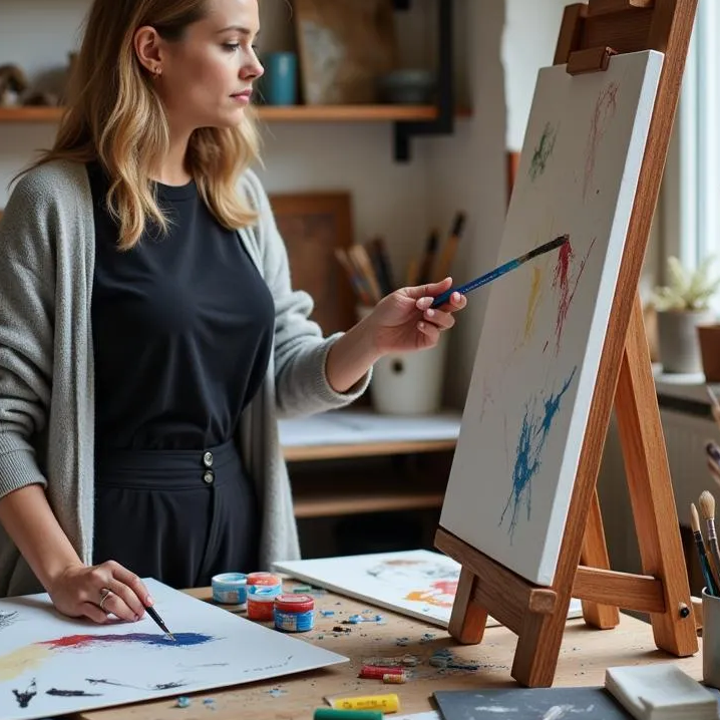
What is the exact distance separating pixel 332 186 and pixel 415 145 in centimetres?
26

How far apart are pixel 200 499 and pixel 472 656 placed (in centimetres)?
61

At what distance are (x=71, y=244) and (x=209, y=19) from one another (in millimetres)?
372

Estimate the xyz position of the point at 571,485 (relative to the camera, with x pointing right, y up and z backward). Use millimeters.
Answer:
(216, -129, -1515)

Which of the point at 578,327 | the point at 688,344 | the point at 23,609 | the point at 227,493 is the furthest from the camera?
the point at 688,344

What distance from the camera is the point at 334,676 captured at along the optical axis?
159cm

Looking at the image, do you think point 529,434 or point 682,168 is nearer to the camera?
point 529,434

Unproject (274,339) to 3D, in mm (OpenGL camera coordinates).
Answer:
(-133, 32, -2280)

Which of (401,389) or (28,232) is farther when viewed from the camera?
(401,389)

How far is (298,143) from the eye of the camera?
12.4 ft

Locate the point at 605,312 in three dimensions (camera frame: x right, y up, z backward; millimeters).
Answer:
(252, 49, -1517)

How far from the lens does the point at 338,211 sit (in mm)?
3816

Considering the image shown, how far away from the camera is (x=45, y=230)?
6.58ft

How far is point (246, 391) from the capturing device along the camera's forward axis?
223cm

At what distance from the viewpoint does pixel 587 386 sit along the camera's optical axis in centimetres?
152

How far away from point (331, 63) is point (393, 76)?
7.1 inches

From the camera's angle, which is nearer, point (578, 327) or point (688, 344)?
point (578, 327)

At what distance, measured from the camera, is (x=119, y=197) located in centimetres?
207

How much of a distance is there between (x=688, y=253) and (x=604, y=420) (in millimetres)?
2024

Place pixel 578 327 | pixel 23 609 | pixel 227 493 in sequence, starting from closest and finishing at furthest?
pixel 578 327
pixel 23 609
pixel 227 493

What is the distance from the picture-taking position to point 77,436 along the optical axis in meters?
2.02

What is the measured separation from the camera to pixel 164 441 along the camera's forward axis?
2134 millimetres

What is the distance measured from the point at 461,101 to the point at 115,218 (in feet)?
5.86
